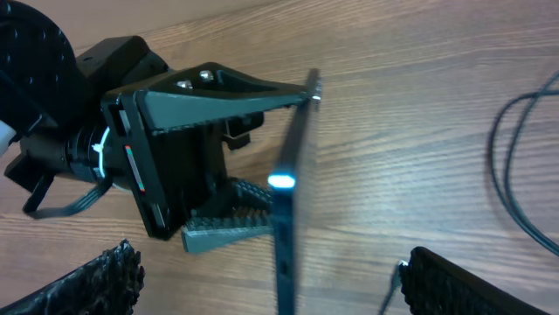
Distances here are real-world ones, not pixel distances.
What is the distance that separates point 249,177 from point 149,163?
0.867 feet

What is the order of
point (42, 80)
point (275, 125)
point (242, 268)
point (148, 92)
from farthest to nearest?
point (275, 125) > point (242, 268) > point (42, 80) > point (148, 92)

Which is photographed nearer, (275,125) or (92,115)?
(92,115)

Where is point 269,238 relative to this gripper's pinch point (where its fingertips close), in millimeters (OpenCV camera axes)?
(-10, 73, 279)

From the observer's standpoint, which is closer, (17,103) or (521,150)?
(17,103)

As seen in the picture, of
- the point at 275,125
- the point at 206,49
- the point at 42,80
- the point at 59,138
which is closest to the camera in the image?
the point at 42,80

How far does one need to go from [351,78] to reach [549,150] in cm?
23.7

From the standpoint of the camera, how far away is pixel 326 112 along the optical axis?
399mm

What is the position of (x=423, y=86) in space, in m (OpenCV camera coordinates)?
(0.189, -0.091, 0.365)

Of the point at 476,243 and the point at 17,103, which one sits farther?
the point at 476,243

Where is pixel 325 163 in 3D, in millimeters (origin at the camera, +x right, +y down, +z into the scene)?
(65, 9, 379)

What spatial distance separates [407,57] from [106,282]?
0.416m

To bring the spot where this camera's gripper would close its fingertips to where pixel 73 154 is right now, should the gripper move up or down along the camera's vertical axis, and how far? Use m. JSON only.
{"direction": "up", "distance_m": 0.036}

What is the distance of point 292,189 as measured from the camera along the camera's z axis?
0.087 m

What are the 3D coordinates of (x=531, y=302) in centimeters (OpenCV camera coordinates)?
(24.6, 14.1, 27.2)

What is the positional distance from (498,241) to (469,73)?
200mm

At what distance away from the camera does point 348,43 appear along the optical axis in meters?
0.419

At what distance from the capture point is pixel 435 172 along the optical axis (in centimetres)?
33.1

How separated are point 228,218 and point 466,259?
0.268 m

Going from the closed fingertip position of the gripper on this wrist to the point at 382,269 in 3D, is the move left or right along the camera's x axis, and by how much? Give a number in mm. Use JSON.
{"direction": "right", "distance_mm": 120}

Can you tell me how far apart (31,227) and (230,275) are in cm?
42.7

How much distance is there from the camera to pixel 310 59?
43.2 cm

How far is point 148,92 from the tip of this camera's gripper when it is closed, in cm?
9.5

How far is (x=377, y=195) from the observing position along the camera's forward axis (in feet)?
1.133

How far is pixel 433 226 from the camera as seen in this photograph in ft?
1.039

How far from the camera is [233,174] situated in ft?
1.377

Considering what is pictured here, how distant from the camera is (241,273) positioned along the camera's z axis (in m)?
0.374
